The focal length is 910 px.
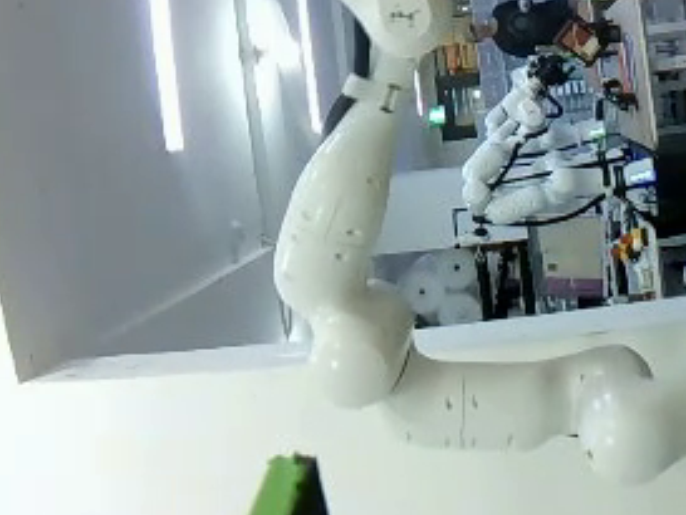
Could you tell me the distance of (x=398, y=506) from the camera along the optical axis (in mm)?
2288

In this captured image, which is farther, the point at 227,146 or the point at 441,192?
the point at 441,192

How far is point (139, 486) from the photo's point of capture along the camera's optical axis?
2487mm

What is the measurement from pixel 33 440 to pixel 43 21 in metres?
1.314

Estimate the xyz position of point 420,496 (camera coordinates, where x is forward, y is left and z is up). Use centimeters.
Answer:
(226.9, -18.4, -60.9)

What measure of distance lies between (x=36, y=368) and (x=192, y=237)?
3.992 feet

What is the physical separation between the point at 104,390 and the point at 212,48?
6.880 feet

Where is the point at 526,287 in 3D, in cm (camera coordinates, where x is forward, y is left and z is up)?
(446.9, -90.5, -15.6)

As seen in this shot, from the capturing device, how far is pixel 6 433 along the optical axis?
2.571 m

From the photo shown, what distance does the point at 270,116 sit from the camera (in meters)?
4.641

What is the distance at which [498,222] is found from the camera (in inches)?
143.84

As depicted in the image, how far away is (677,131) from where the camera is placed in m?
3.201

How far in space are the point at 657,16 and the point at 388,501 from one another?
2.237m

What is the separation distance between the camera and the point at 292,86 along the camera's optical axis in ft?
15.890

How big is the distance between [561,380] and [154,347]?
8.329 ft

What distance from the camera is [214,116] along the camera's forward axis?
4.105m

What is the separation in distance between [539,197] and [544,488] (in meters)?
1.588

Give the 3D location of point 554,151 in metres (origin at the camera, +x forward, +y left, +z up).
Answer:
(3.520, -0.831, 0.416)

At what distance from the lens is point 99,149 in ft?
10.267
